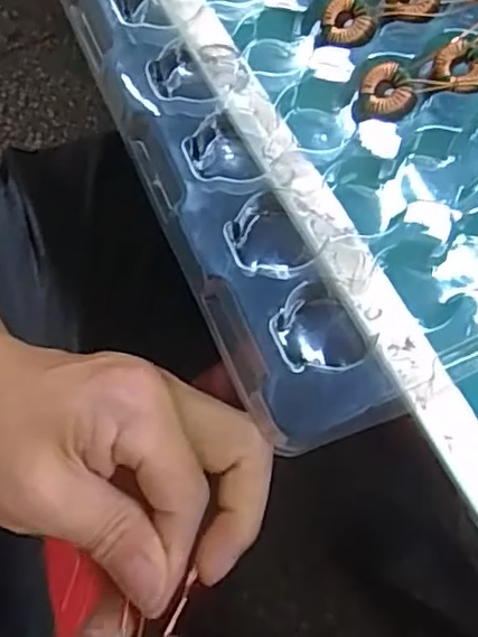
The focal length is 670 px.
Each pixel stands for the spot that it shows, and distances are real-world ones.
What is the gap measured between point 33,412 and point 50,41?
3.395 ft

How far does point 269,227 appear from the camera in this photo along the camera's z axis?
252 millimetres

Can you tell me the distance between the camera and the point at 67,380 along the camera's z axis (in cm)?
25.5

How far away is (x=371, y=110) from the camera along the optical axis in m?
0.255

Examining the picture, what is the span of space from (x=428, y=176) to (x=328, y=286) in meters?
0.063

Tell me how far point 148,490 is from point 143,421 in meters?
0.025

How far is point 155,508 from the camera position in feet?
0.859

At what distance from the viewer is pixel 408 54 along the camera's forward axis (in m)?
0.258

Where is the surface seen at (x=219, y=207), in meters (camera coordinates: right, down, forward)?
(-0.007, -0.043, 0.252)

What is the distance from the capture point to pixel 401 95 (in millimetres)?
248

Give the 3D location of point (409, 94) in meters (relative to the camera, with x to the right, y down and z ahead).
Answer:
(0.065, -0.086, 0.247)

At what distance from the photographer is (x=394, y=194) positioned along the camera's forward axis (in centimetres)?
26.0

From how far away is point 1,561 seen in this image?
35.6 cm

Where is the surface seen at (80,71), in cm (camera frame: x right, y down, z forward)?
(-26.6, -41.8, 109.4)

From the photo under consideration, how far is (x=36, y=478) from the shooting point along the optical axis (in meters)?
0.243

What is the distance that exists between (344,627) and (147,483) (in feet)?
2.360
